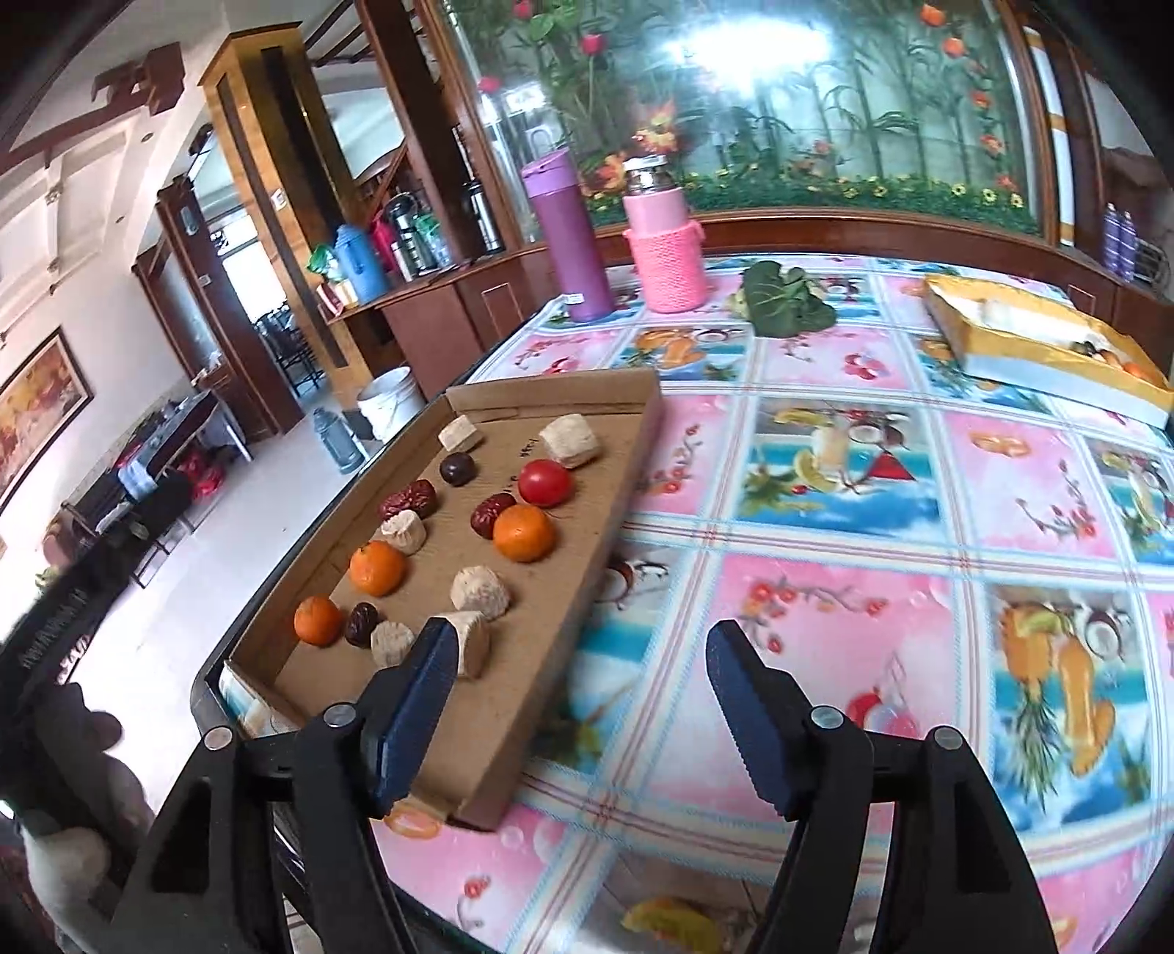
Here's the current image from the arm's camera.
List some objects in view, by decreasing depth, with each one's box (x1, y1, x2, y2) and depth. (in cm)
blue plastic jug: [313, 407, 366, 474], 201.1 cm
white bucket: [357, 365, 426, 443], 181.9 cm
blue plastic jug: [335, 224, 391, 304], 147.1 cm
pink thermos bottle: [623, 156, 708, 313], 42.2 cm
purple bottle: [521, 148, 616, 321], 41.7 cm
green leafy vegetable: [743, 261, 836, 338], 37.5 cm
beige dried chunk: [439, 415, 483, 452], 35.4 cm
dried red date: [379, 478, 438, 521], 30.4 cm
beige dried chunk: [539, 413, 600, 469], 29.0 cm
beige dried chunk: [381, 509, 428, 556], 27.8 cm
red tomato: [517, 459, 574, 508], 27.1 cm
dried red date: [470, 492, 517, 539], 26.8 cm
dried red date: [343, 602, 381, 649], 23.3 cm
beige dried chunk: [451, 566, 510, 620], 21.6 cm
beige dried chunk: [371, 621, 417, 669], 21.0 cm
beige dried chunk: [437, 611, 490, 679], 19.9 cm
brown cardboard box: [227, 369, 660, 829], 17.0 cm

